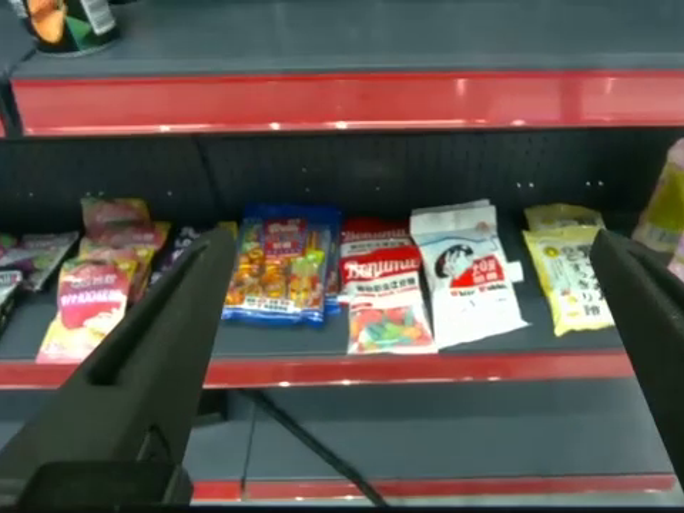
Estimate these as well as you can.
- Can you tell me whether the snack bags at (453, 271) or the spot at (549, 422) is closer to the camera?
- The snack bags at (453, 271).
